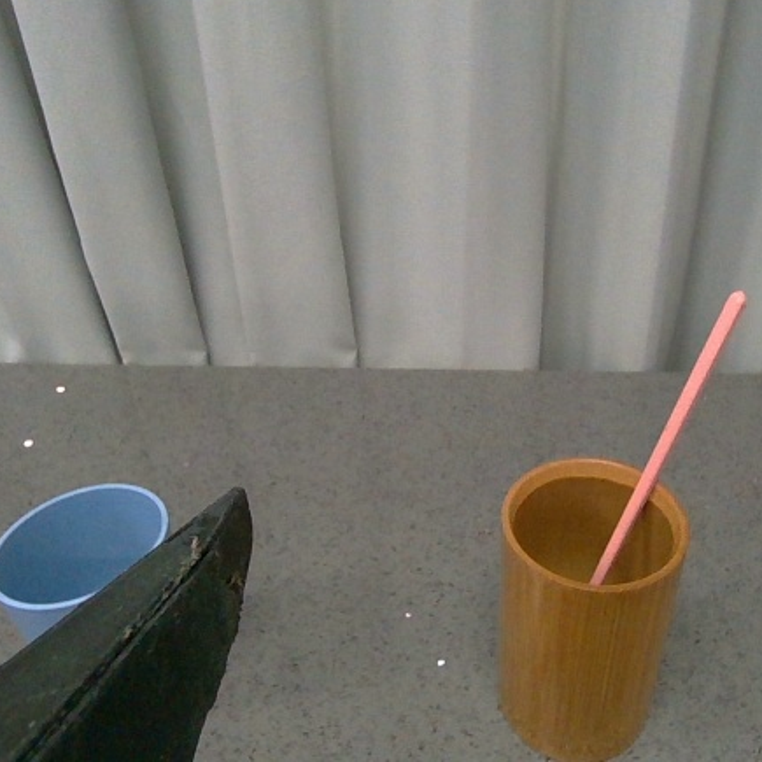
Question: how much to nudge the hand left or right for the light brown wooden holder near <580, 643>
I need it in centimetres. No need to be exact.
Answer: 4 centimetres to the right

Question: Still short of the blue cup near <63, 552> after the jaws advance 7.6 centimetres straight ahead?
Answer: yes

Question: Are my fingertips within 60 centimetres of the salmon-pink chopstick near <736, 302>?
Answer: yes

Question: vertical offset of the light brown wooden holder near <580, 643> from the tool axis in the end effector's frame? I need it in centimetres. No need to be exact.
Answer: 19 centimetres down

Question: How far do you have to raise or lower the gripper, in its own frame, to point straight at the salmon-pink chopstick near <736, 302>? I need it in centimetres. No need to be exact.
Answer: 6 centimetres down

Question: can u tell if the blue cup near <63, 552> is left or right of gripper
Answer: left

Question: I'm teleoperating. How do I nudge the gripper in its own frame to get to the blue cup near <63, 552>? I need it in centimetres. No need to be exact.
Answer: 21 centimetres to the left / 19 centimetres down / 17 centimetres forward

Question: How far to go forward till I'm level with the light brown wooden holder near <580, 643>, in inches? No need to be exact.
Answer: around 5 inches

